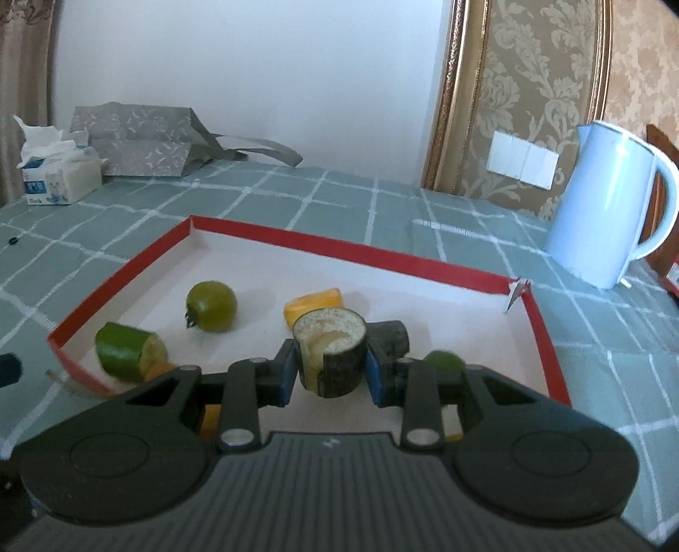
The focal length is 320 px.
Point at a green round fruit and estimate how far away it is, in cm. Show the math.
Pixel: (211, 305)
Edges: (210, 333), (212, 280)
Span in pixels = √((212 − 210)² + (333 − 280)²) = 53 px
Physical span ≈ 3.5 cm
Depth = focal length × physical span / span in pixels = 320 × 3.5 / 53 = 21.1 cm
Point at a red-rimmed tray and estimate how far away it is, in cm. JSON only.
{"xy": [352, 252], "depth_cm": 26.9}
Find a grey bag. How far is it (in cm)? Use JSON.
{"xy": [144, 142], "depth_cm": 44.3}
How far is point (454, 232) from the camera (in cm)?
40.8
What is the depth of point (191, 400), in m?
0.07
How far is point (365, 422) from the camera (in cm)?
16.5
